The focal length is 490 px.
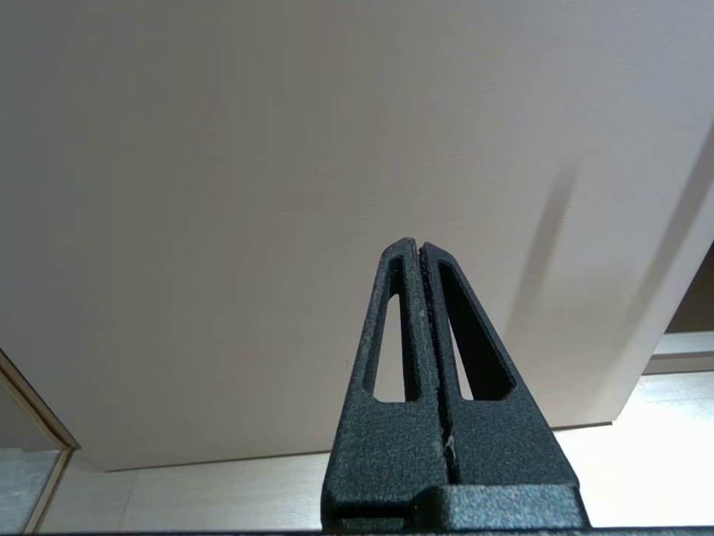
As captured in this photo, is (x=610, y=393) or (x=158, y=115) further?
(x=610, y=393)

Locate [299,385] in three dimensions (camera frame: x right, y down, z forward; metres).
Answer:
(-0.087, 0.177, 0.729)

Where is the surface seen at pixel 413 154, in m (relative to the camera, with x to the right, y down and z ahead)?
(0.059, -0.118, 0.501)

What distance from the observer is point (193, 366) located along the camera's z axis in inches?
26.96

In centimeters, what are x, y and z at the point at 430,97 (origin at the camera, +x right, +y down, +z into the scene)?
(7.1, -16.4, 46.4)

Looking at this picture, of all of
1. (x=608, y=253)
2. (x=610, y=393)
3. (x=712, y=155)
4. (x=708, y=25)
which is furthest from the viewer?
(x=610, y=393)

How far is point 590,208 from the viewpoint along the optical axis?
0.560m

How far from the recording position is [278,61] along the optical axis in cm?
43.4

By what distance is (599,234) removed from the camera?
1.923 feet

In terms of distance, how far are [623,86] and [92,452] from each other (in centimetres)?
92.1

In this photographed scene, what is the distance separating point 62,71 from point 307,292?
33.5cm

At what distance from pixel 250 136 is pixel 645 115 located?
0.405 meters

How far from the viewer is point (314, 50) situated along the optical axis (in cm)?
43.0

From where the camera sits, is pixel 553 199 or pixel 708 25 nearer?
pixel 708 25

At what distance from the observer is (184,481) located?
0.836 meters

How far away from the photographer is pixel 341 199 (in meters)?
0.529

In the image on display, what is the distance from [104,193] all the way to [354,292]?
0.300 m

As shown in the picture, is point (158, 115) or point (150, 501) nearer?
point (158, 115)

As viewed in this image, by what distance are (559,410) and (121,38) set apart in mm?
826

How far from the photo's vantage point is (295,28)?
41.8 cm

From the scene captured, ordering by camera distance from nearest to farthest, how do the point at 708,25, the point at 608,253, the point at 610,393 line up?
the point at 708,25 < the point at 608,253 < the point at 610,393

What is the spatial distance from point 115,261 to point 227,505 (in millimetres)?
475

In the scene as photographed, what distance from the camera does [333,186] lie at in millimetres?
517
